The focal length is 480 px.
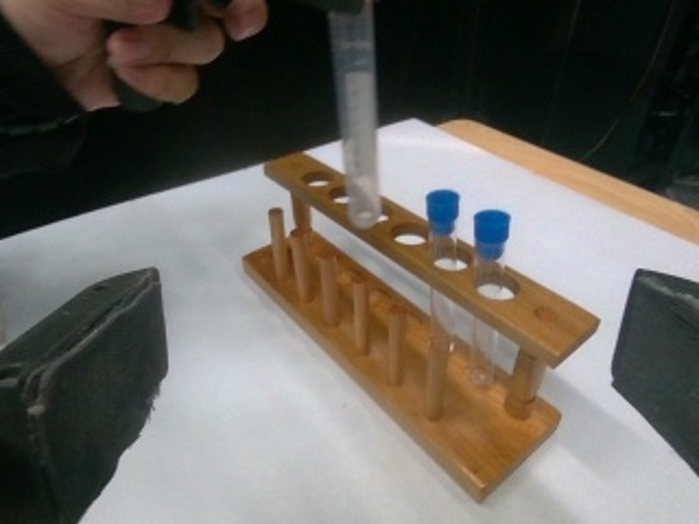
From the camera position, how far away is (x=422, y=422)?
25.6 centimetres

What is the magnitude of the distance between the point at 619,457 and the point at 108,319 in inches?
10.75

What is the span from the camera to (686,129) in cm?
141.3

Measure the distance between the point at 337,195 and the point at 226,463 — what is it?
0.177 meters

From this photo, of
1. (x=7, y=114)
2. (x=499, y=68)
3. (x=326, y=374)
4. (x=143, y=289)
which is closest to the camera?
(x=143, y=289)

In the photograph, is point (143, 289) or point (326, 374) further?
point (326, 374)

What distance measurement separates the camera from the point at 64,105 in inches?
9.64

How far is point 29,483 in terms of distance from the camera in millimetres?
58

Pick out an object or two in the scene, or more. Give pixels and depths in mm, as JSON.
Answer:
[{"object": "wooden rack", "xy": [422, 328], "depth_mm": 311}]

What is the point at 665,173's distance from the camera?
1.498 metres

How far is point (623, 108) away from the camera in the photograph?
4.496 ft

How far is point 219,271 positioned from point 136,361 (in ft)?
1.034

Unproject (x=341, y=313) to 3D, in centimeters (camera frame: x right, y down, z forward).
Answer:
(-0.5, 3.5, 32.1)

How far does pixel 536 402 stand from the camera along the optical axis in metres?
0.265

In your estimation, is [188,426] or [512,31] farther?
[512,31]

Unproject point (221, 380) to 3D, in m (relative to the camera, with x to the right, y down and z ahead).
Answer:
(-0.081, 0.075, 0.298)

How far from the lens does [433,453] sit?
25.0 cm
